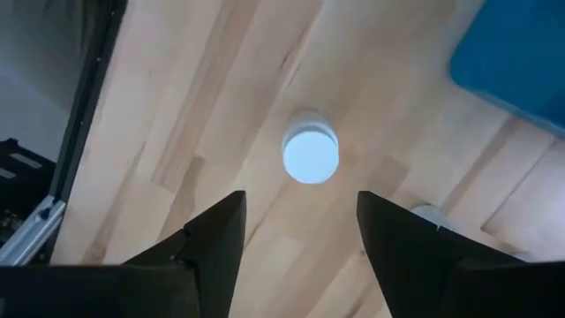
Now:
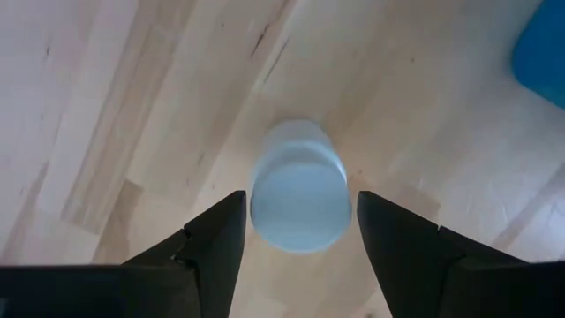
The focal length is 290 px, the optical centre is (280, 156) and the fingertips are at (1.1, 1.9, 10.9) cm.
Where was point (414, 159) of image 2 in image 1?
[389, 136]
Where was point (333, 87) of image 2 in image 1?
[332, 88]
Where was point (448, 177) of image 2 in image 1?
[413, 149]
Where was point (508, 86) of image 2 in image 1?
[449, 86]
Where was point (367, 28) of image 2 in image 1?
[354, 49]
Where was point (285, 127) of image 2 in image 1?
[301, 116]
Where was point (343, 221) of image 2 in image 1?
[335, 164]
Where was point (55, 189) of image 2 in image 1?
[148, 161]
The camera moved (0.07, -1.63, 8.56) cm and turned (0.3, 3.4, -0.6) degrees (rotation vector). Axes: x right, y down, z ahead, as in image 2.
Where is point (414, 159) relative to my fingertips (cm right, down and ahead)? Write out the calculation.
In image 1: (389, 136)
Lens distortion: small
With the camera's turn undone = (389, 136) rotated by (-0.3, -3.4, 0.6) degrees = (370, 139)
Shift in x = 370 - 414 = -44 px
Pixels from centre = 370 - 280 = 90 px
Depth = (focal length * move right - pixels from centre * move ahead) / shift = (290 * 0.07 - 90 * 8.56) / (-44) = (20.3 - 770.4) / (-44) = -750.1 / (-44) = 17.0 cm
Right of the camera = (x - centre x) * depth / focal length = (414 - 280) * 17.0 / 290 = 7.9 cm
Down from the camera = (y - centre y) * depth / focal length = (159 - 156) * 17.0 / 290 = 0.2 cm
Offset = (right, down, depth) - fingertips = (7.9, 0.2, 17.0) - (1.1, 1.9, 10.9) = (6.8, -1.7, 6.1) cm
If I closed now, would that point be between the fingertips? no
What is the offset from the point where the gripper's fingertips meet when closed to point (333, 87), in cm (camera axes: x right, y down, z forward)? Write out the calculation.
In image 1: (332, 88)
Lens distortion: small
With the camera's turn undone = (332, 88) rotated by (-0.3, -3.4, 0.6) degrees = (315, 91)
Shift in x = 315 - 333 = -18 px
Pixels from centre = 315 - 280 = 35 px
Depth = (focal length * move right - pixels from centre * move ahead) / shift = (290 * 0.07 - 35 * 8.56) / (-18) = (20.3 - 299.6) / (-18) = -279.3 / (-18) = 15.5 cm
Right of the camera = (x - centre x) * depth / focal length = (333 - 280) * 15.5 / 290 = 2.8 cm
Down from the camera = (y - centre y) * depth / focal length = (87 - 156) * 15.5 / 290 = -3.7 cm
Offset = (right, down, depth) - fingertips = (2.8, -3.7, 15.5) - (1.1, 1.9, 10.9) = (1.7, -5.6, 4.6) cm
If I closed now, would that point be between the fingertips? no
